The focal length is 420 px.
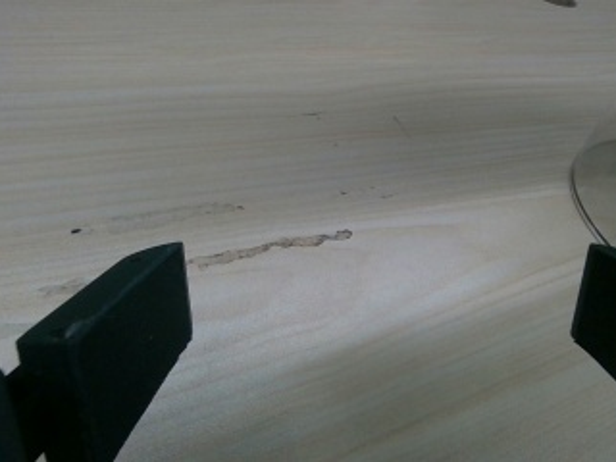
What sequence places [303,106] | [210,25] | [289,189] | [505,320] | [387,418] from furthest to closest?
[210,25] > [303,106] > [289,189] > [505,320] > [387,418]

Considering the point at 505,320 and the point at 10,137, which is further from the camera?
the point at 10,137

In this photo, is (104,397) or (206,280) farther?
(206,280)

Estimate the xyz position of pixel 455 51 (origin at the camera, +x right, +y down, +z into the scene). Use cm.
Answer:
(10.6, -13.0, 29.2)

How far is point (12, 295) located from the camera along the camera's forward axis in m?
0.14

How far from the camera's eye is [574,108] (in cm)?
25.8

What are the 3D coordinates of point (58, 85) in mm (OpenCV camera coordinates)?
(-121, -71, 215)

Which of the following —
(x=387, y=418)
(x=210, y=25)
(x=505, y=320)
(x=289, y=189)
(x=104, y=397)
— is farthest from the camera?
(x=210, y=25)

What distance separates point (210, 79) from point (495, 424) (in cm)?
21.0

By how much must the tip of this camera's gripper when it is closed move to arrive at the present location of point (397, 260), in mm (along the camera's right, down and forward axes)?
(16, 4, 49)

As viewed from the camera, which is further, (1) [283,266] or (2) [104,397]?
(1) [283,266]

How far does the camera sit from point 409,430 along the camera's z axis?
0.396 feet

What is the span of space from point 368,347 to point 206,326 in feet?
0.17

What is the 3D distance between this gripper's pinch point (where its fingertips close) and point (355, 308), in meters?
0.04

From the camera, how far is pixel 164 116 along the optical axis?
207mm

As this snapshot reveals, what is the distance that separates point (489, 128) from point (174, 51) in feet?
0.61

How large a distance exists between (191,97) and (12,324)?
5.23 inches

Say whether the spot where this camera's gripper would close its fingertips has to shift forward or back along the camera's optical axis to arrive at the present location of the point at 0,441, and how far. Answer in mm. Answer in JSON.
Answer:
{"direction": "back", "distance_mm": 59}

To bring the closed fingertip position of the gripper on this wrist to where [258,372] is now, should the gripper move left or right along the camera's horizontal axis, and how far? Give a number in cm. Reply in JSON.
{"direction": "left", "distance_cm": 3.4}

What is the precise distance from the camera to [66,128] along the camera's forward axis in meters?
0.20

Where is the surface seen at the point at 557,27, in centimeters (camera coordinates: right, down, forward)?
(22.3, -18.2, 35.3)

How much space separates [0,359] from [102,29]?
20.4 cm

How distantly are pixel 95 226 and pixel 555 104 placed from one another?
0.27m

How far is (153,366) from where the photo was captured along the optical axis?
0.08m

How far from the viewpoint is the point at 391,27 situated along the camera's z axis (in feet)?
1.00

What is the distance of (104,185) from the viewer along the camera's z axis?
0.571 ft

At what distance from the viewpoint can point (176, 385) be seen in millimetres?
125
